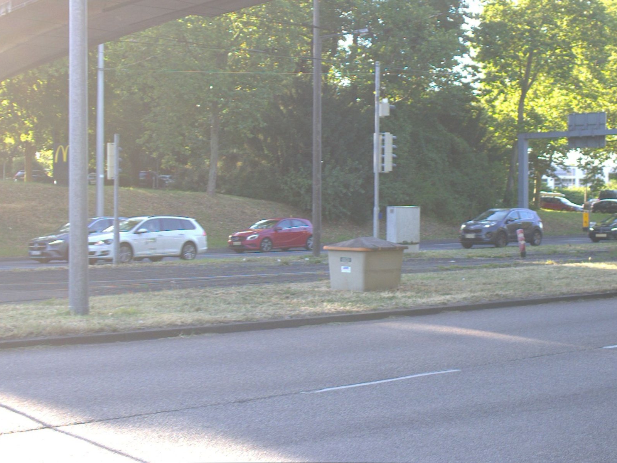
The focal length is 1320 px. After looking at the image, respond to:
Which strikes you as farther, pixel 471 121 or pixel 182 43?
pixel 471 121

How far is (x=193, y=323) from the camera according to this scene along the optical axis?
15.8 meters

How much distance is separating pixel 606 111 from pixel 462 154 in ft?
29.0

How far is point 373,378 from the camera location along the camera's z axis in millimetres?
12342

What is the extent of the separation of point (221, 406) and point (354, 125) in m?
59.7

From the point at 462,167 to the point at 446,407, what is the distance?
223ft

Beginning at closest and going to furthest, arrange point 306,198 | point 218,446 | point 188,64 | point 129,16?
point 218,446 < point 129,16 < point 188,64 < point 306,198

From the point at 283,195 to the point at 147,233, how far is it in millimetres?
28667

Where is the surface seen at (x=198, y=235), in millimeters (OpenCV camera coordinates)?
(-3453, 142, 41511)

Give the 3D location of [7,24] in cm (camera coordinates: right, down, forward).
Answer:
(-794, -543, 3471)

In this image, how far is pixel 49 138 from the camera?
3055 inches

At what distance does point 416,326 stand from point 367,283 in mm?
5396

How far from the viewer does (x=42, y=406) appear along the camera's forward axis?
404 inches

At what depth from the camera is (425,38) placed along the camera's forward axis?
73.4 metres

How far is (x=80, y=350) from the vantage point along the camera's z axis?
1407cm

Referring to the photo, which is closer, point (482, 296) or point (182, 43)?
point (482, 296)

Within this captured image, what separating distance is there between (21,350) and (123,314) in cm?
258

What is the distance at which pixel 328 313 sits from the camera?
695 inches

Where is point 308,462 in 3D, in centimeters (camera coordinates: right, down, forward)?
(0, 143, 825)

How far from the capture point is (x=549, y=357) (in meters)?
14.2

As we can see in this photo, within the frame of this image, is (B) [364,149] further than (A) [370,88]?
No

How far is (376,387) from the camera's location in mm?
11801

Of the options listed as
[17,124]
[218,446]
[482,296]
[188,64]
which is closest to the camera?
[218,446]
